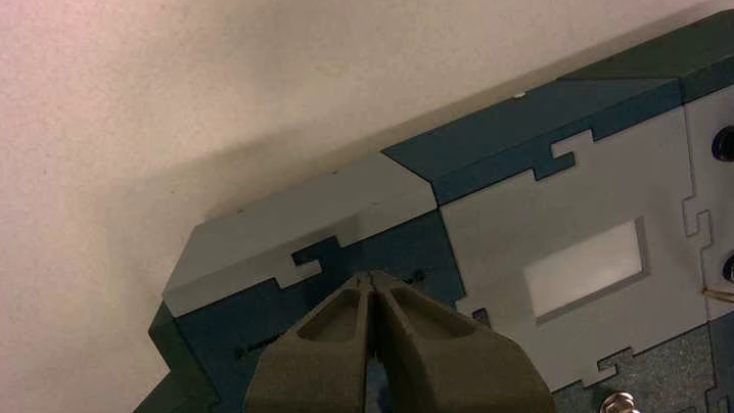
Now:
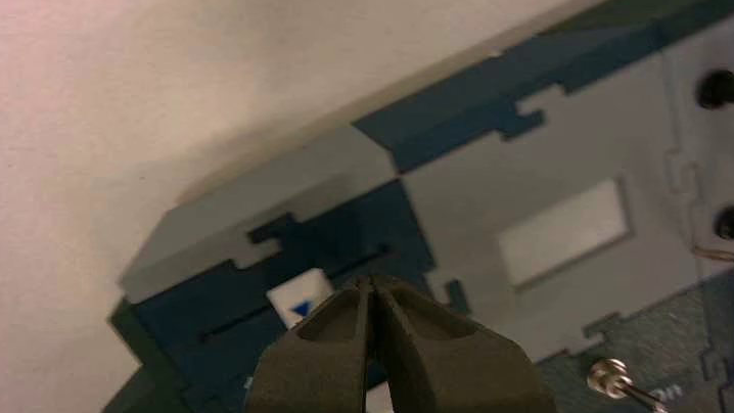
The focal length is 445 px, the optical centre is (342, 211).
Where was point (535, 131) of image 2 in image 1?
[567, 172]
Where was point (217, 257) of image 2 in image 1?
[260, 275]
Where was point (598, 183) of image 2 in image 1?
[620, 224]
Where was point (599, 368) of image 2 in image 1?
[611, 401]
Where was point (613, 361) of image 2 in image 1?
[624, 394]
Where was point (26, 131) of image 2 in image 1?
[62, 139]
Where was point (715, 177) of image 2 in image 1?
[726, 224]
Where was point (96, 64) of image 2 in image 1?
[138, 79]
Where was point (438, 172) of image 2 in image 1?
[475, 206]
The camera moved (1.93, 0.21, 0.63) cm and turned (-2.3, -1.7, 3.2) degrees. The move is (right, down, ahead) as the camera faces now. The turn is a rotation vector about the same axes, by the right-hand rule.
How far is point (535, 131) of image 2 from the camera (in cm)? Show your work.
Same point in image 1: (567, 172)
Lens distortion: small
With the camera's turn undone = (567, 172) rotated by (2.3, 1.7, -3.2) degrees = (582, 140)
Disparity in x = 582 - 535 = 47 px
Pixels from centre = 582 - 342 = 240 px
Depth = (focal length * move right - pixels from centre * move ahead) / disparity = (445 * 1.93 - 240 * 0.63) / 47 = (858.85 - 151.2) / 47 = 707.65 / 47 = 15.1 cm
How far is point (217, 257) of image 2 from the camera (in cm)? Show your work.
Same point in image 1: (260, 275)
Lens distortion: small
With the camera's turn undone = (260, 275) rotated by (2.3, 1.7, -3.2) degrees = (277, 261)
Disparity in x = 277 - 217 = 60 px
Pixels from centre = 277 - 342 = -65 px
Depth = (focal length * move right - pixels from centre * move ahead) / disparity = (445 * 1.93 - (-65) * 0.63) / 60 = (858.85 - (-40.95)) / 60 = 899.8 / 60 = 15.0 cm
